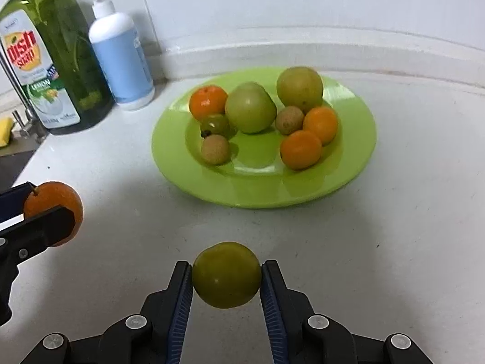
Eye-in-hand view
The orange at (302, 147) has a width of 3 cm.
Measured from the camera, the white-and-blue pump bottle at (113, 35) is 28 cm away.
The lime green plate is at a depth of 23 cm.
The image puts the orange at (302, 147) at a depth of 22 cm.
